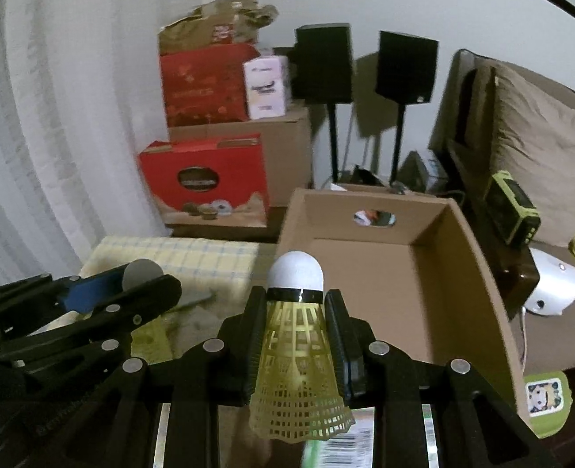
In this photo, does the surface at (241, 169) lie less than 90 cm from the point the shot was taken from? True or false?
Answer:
True.
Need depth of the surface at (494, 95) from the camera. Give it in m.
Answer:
Maybe 0.579 m.
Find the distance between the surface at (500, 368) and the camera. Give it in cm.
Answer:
It's about 16.7 cm away.
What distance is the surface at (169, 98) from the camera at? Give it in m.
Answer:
0.604 m or so.
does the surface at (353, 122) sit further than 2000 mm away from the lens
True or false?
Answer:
False.
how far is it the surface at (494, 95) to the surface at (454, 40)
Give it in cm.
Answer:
27.1 cm
